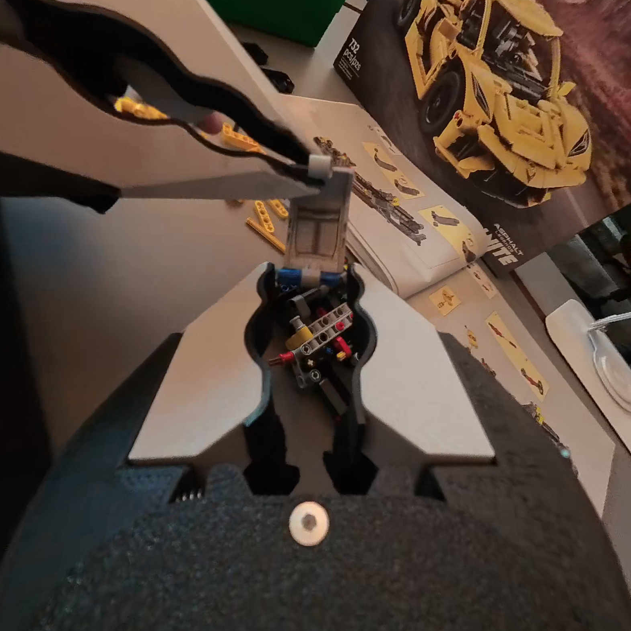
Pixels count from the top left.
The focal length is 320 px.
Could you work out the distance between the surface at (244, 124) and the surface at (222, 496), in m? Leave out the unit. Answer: 0.106
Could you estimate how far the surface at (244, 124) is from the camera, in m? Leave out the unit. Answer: 0.105
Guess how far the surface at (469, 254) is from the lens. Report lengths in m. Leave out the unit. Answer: 0.353
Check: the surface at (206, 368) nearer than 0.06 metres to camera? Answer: nope
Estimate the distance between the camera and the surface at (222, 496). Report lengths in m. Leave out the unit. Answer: 0.057
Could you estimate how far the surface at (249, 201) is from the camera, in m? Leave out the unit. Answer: 0.262
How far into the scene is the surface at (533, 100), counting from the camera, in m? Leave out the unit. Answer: 0.325
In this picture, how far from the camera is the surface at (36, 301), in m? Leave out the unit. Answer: 0.160
